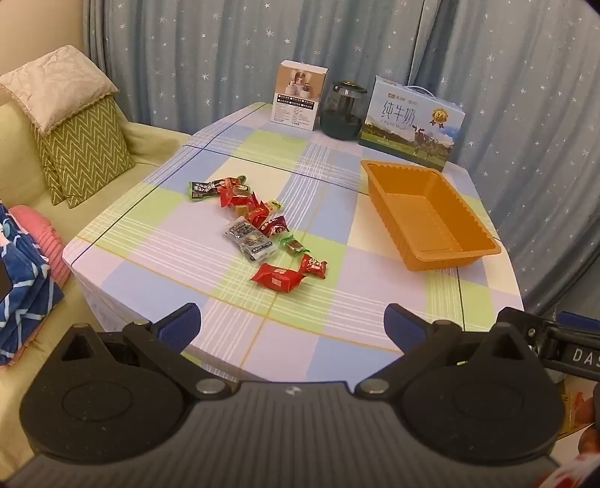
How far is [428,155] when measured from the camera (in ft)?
2.419

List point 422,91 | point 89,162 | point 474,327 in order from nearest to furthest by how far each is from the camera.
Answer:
point 474,327 < point 422,91 < point 89,162

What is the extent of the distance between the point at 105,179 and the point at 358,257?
41.98 inches

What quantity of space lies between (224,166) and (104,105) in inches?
32.49

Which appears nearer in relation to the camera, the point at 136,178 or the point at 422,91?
the point at 422,91

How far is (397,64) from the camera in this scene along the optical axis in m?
0.716

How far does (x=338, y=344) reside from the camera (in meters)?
0.327

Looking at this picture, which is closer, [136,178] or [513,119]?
[513,119]

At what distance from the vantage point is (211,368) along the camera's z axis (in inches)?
11.87

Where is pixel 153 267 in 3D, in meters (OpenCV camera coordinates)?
(-0.198, 0.041, 0.363)

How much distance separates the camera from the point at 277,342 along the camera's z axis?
1.042 ft

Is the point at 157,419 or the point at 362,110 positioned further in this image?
the point at 362,110

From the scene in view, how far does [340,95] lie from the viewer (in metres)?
0.701

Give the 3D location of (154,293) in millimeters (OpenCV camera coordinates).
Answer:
(-182, 73, 333)

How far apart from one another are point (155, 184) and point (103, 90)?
2.671 feet

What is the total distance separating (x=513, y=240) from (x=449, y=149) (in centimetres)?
75.2

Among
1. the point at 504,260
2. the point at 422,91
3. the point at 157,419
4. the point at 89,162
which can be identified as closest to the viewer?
the point at 157,419

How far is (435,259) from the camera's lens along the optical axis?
375mm

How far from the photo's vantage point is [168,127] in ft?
3.902

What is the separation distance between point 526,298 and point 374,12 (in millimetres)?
1475

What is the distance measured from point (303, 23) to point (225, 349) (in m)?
0.987

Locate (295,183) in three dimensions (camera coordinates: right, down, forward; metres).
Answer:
(0.005, -0.112, 0.571)

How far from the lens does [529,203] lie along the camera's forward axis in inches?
36.10
